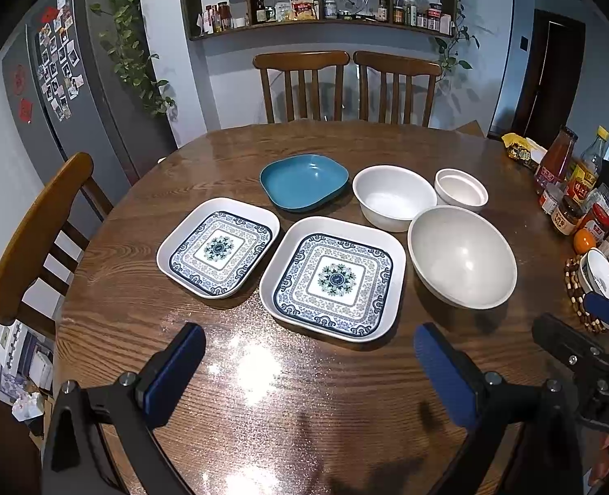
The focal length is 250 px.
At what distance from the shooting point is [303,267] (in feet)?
0.975

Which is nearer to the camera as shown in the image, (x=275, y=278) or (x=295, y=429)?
(x=295, y=429)

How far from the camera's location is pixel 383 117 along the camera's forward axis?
1.099 m

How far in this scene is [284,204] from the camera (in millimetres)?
370

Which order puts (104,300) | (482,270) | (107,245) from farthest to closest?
(107,245) > (104,300) > (482,270)

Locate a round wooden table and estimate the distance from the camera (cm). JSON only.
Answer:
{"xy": [271, 415], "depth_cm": 19.3}

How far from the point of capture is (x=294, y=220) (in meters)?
0.353

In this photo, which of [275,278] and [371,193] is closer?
[275,278]

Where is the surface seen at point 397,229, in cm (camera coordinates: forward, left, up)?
(30.3, -11.7, 2.4)

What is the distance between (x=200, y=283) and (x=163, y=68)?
1.311 meters

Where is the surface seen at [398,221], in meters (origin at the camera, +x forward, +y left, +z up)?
(0.280, -0.111, 0.031)

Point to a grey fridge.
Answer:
[67,101]

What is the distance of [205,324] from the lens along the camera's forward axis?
10.16 inches

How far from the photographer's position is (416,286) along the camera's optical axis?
27.3 centimetres

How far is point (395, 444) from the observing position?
0.542 feet

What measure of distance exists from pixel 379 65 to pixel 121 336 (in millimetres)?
1304

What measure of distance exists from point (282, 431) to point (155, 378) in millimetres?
173

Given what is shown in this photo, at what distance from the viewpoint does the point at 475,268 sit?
26.4cm

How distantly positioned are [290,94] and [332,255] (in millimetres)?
1059
